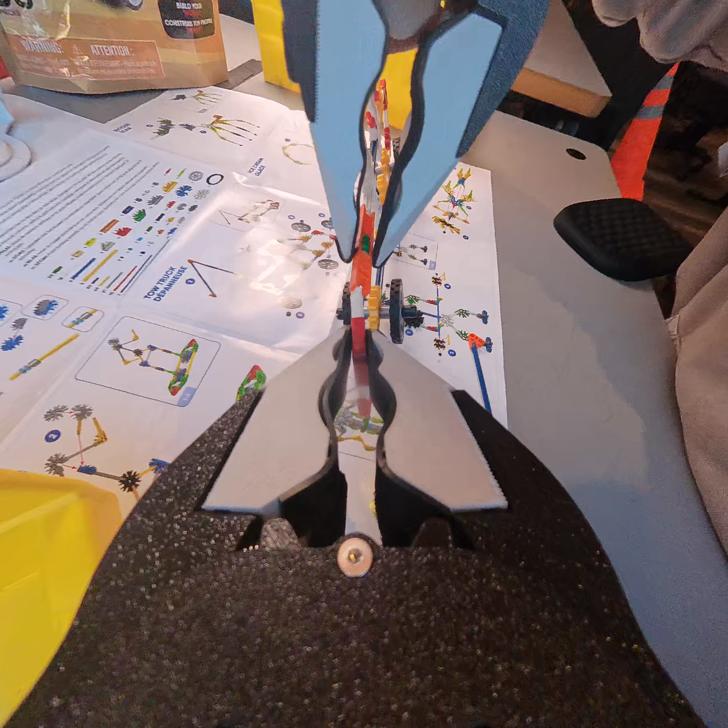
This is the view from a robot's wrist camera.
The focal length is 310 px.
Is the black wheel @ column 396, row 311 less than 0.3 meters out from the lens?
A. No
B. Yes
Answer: B.
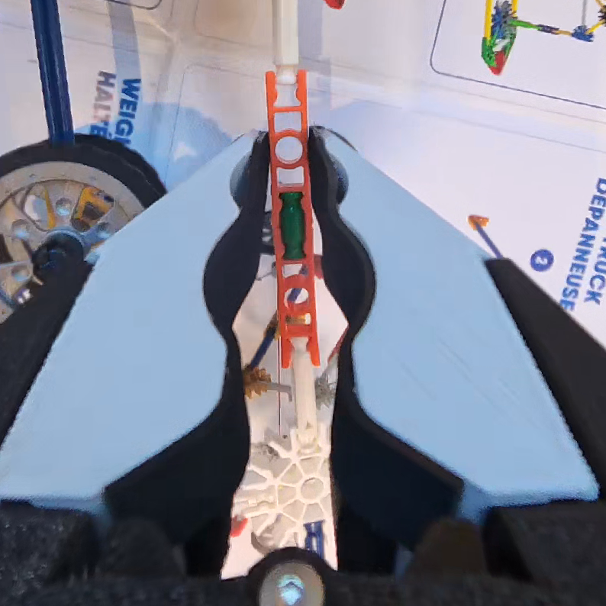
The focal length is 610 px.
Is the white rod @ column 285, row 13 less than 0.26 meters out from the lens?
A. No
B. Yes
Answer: B.
